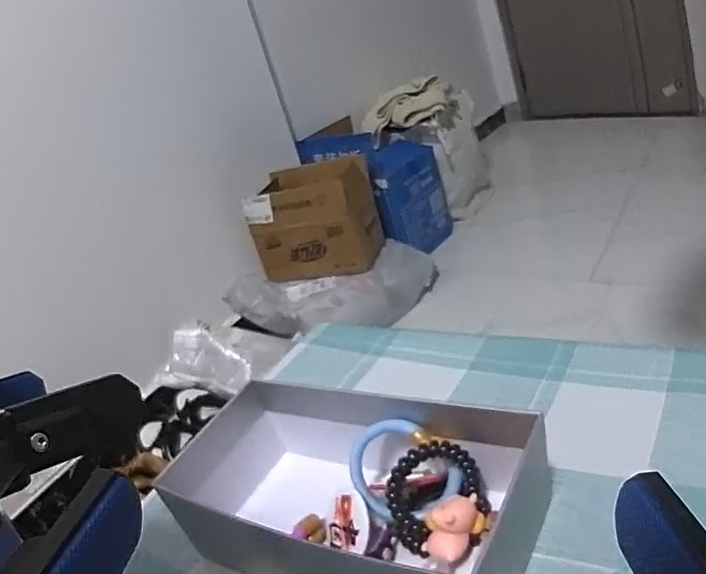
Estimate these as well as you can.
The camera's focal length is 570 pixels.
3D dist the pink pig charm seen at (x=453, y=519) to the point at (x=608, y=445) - 11.0 cm
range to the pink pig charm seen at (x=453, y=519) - 24.6 cm
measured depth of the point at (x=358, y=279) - 126.4 cm
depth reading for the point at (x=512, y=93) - 250.2 cm
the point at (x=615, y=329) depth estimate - 104.3 cm
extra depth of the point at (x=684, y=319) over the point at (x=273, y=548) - 75.6 cm
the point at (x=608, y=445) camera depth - 29.1 cm
